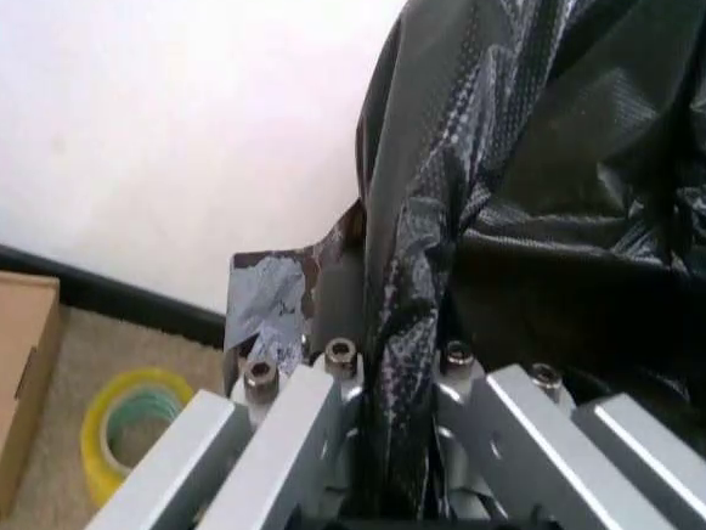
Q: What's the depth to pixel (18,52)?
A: about 36.2 cm
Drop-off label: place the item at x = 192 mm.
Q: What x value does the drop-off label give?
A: The drop-off label gives an x value of 192 mm.
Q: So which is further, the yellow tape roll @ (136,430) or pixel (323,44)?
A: the yellow tape roll @ (136,430)
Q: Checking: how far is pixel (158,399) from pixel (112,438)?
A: about 5.5 cm
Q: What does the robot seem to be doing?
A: Gripping black plastic
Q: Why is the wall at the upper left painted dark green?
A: The wall at the upper left is not dark green; it is white.
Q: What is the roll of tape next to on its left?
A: The roll of tape is next to a brown cardboard box.
